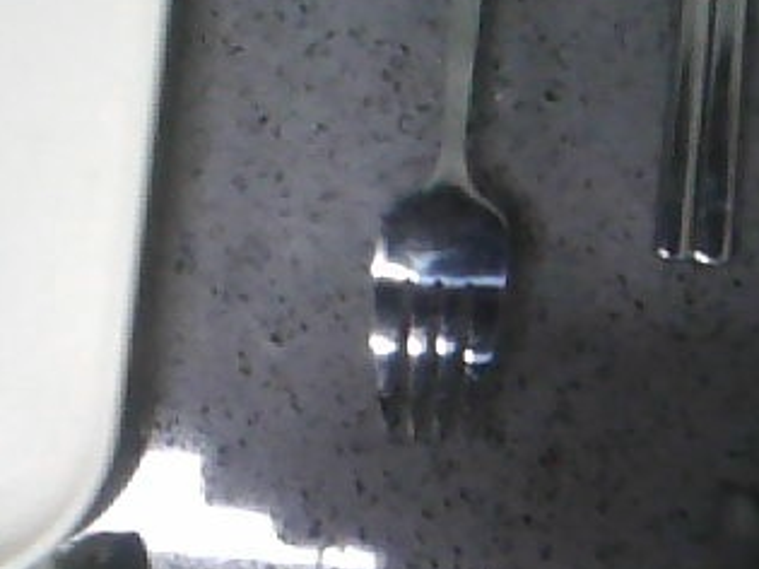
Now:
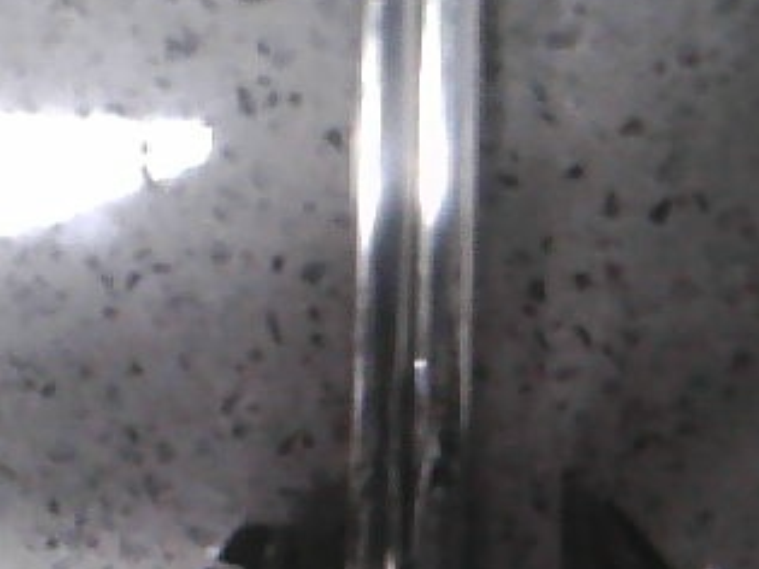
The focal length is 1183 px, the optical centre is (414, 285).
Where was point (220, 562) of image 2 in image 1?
on the gripper
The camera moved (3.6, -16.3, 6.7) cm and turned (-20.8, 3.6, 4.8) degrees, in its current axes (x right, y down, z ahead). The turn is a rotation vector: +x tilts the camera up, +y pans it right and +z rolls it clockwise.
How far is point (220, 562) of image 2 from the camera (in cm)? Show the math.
Same point in image 1: it moves with the camera, so can't triangulate
Depth by eye ~ 10.3 cm
